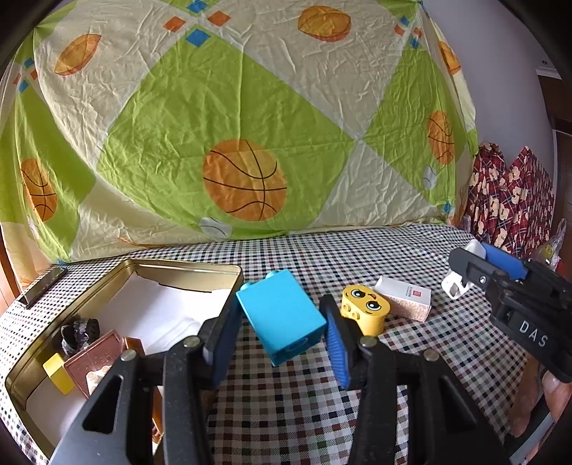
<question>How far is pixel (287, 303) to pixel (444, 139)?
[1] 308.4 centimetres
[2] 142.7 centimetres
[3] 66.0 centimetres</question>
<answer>3</answer>
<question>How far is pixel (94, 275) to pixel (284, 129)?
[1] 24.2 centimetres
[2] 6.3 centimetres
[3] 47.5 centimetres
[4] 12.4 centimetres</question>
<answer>3</answer>
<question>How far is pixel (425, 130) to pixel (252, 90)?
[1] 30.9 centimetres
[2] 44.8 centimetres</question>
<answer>2</answer>
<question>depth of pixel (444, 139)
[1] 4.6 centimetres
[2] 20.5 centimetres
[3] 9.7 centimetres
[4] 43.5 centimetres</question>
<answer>4</answer>
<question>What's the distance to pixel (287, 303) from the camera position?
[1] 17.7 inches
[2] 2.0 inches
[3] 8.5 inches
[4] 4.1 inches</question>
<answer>4</answer>
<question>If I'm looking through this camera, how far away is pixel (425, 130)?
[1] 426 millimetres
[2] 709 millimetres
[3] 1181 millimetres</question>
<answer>1</answer>
